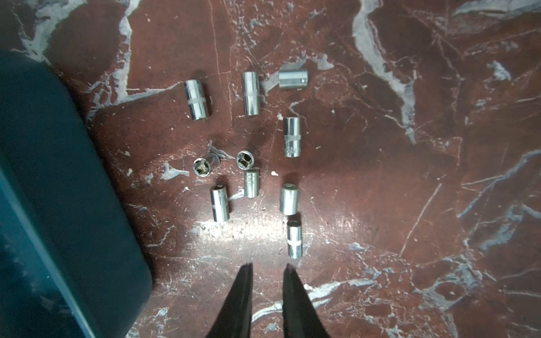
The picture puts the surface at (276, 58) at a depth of 13.1 centimetres.
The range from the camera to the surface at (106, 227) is 14.3 centimetres.
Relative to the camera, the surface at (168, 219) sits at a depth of 17.0 centimetres.
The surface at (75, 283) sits 11.1 centimetres from the camera.
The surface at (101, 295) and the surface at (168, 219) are 6.1 centimetres apart.
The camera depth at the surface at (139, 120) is 15.3 centimetres.
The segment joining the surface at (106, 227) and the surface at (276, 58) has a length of 17.1 centimetres.
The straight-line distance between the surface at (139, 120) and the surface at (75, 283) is 10.7 centimetres.
